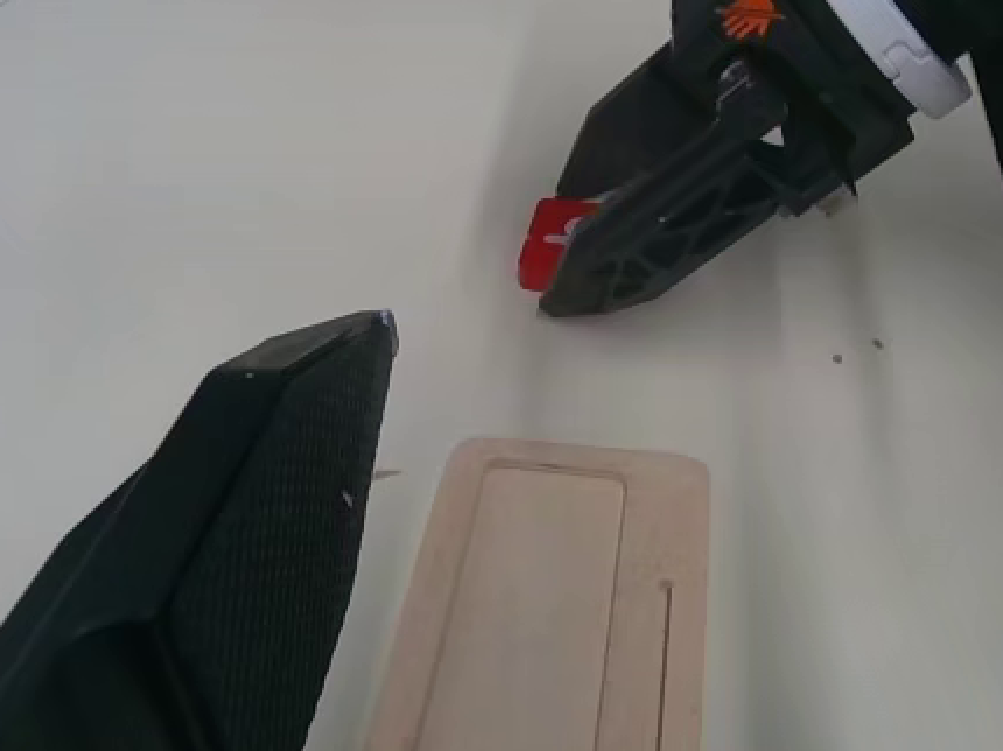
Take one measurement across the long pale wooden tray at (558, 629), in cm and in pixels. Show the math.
True span ≈ 6.4 cm
Endpoints: (399, 624), (702, 635)
Span in the image = sqrt((702 - 399)^2 + (635 - 624)^2) = 303 px
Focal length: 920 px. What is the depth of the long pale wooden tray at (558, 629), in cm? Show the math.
Distance = focal length * true span / span in the image = 920 * 6.4 / 303 = 19.4 cm
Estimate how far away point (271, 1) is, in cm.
40.3
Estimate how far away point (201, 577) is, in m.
0.060
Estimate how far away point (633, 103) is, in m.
0.260
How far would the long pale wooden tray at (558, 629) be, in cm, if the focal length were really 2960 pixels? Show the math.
Distance = focal length * true span / span in the image = 2960 * 6.4 / 303 = 62.5 cm
